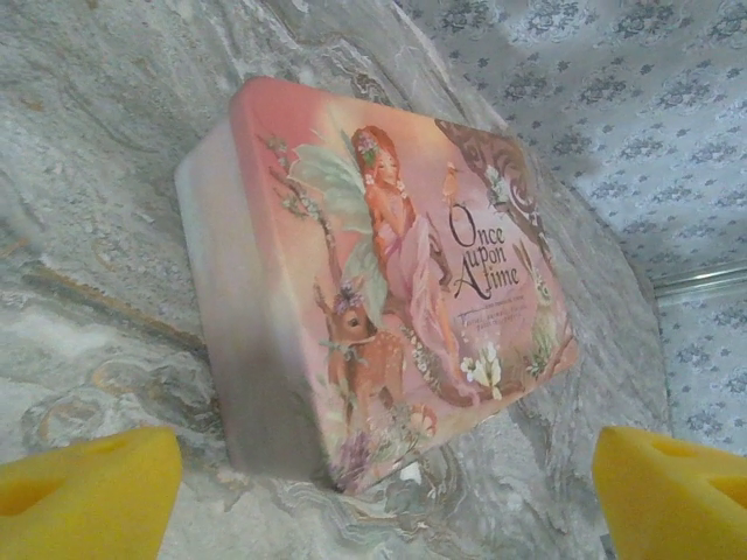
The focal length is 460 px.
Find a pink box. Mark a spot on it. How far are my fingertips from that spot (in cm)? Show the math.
Where the fingertips would meet: at (385, 452), depth ≈ 9.3 cm
Pink box: at (382, 308), depth ≈ 21.1 cm
Ahead = object depth − fingertip depth = 21.1 − 9.3 = 11.8 cm
Right of the fingertips ≈ 0.0 cm
Down from the fingertips ≈ -2.2 cm
Straight-line distance = √(ahead² + right² + down²) = √(11.8² + 0.0² + (-2.2)²) = 12.0 cm
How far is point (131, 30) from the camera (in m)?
0.249
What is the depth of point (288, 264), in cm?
18.2
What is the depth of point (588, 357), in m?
0.561
